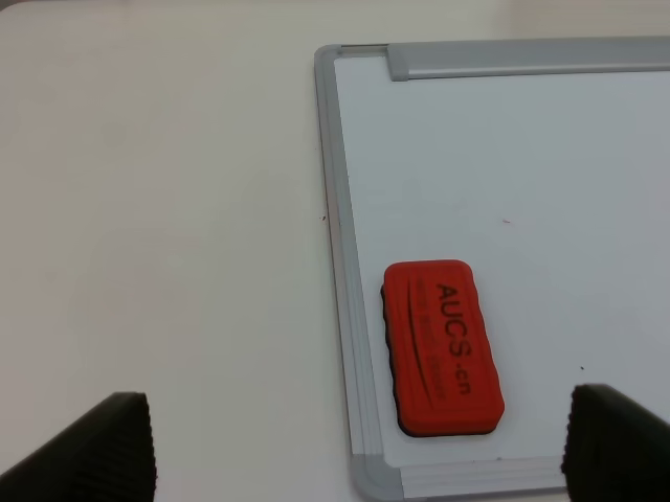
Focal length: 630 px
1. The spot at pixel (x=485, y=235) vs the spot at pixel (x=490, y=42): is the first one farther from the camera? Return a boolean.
False
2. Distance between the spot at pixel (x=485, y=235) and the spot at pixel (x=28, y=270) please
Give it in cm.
30.9 cm
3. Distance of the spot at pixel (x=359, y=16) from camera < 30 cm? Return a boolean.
False
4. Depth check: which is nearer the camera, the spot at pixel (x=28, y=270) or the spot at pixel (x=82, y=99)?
The spot at pixel (x=28, y=270)
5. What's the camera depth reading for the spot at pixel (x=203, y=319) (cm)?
40.2 cm
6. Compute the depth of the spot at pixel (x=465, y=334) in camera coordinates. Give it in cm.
37.1 cm
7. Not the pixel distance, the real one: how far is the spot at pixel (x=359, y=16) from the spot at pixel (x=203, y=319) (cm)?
36.2 cm
